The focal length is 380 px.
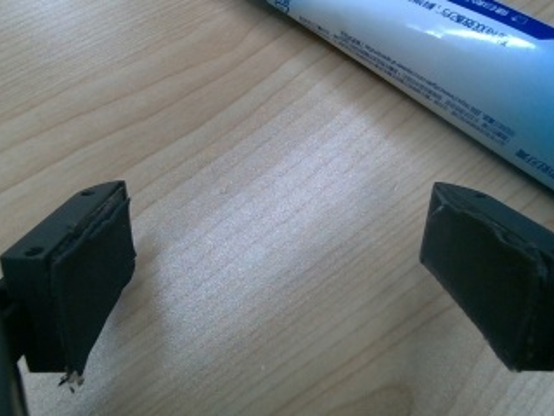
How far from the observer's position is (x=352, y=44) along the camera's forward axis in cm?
13.7

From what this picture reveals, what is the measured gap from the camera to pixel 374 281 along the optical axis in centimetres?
11.4

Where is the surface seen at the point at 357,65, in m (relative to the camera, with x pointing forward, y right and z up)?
(0.149, 0.031, 0.056)

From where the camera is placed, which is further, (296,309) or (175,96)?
(175,96)

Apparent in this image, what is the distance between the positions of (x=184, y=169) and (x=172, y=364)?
0.060 m

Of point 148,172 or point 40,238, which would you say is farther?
point 148,172

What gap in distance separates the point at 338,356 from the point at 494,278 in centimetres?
4.6

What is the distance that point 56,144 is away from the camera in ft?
0.399

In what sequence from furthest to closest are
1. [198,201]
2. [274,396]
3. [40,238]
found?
[198,201] → [274,396] → [40,238]

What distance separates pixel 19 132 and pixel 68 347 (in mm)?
92

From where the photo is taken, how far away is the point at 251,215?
0.389ft

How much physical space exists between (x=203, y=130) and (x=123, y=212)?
5.3 cm

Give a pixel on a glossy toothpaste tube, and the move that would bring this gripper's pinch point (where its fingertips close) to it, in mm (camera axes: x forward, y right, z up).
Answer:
(475, 70), offset (10, 62, 37)

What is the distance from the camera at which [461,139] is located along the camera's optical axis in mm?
139

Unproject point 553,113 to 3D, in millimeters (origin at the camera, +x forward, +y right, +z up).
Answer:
(111, 78, 27)

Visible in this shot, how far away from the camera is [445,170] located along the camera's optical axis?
13.3 centimetres

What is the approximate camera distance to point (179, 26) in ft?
0.488

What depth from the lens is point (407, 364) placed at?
10.5 centimetres
